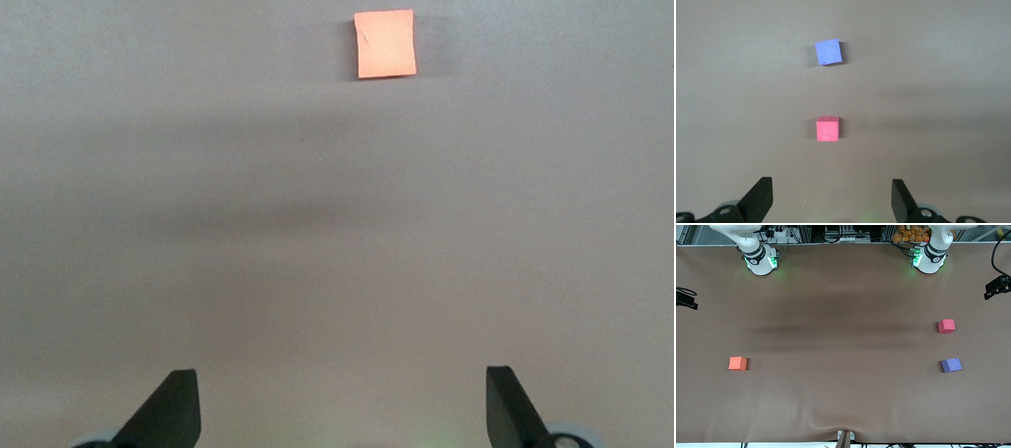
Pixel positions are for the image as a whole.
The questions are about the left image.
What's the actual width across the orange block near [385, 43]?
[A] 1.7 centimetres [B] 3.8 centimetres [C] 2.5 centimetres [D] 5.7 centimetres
D
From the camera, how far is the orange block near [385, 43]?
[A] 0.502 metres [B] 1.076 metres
A
